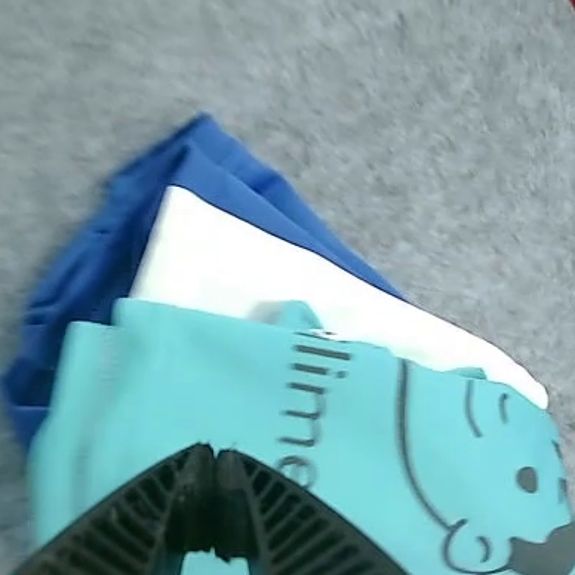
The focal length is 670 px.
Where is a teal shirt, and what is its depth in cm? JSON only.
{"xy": [440, 461], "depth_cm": 22.7}
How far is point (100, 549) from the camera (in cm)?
9.8
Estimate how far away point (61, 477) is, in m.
0.210
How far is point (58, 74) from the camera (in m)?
0.282
